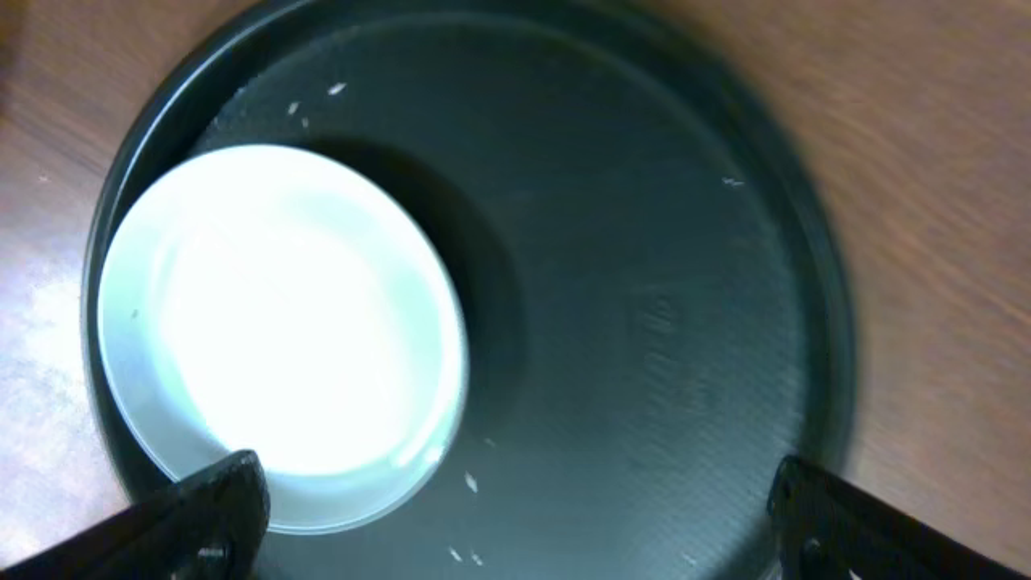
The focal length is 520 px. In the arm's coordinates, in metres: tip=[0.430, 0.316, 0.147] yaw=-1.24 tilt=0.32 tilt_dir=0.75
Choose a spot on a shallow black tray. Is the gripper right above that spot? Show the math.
Shallow black tray: pixel (585, 161)
Spot straight below the gripper: (557, 320)
Error right in the picture ≈ 0.011 m
Error up in the picture ≈ 0.071 m
Picture right, in the arm's axes = (cos(yaw), sin(yaw)) = (cos(-1.24), sin(-1.24)) = (0.325, -0.946)
Picture up, in the arm's axes = (-sin(yaw), cos(yaw)) = (0.946, 0.325)
Move = error right * picture right + error up * picture up = 0.011 * (0.325, -0.946) + 0.071 * (0.946, 0.325) = (0.071, 0.013) m
New position = tip + move = (0.430, 0.316) + (0.071, 0.013) = (0.501, 0.329) m
Distance to move = sqrt(0.071^2 + 0.013^2) = 0.072 m
Lined up (within 0.02 m)? 0.072 >= 0.02, so no
